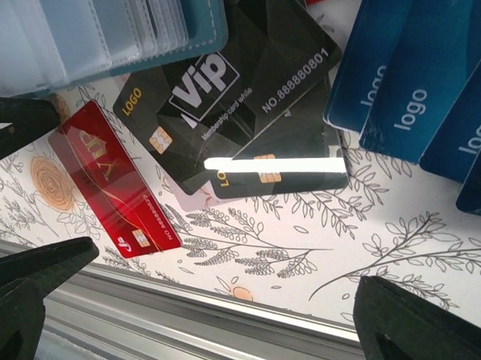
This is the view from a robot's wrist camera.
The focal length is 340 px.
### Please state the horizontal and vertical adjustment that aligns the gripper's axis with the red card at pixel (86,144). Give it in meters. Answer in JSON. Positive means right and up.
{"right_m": -0.062, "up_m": 0.010}

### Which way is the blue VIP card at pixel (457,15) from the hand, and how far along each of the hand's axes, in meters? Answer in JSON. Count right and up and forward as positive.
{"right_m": 0.059, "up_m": 0.072, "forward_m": 0.017}

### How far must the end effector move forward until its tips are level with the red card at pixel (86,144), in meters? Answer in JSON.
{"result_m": 0.094}

